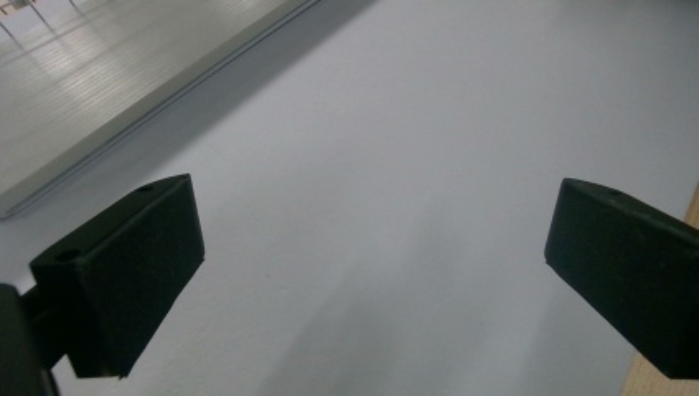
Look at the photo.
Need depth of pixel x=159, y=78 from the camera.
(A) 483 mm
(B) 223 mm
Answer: B
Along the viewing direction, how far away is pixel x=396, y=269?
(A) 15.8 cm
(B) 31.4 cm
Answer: A
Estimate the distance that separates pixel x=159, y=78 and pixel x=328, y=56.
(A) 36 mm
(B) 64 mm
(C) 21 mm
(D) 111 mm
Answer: D
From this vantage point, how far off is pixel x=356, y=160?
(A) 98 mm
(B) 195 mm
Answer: B
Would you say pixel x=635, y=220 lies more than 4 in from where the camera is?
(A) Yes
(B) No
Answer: B
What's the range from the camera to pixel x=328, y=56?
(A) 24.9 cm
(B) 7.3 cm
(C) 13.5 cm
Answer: A
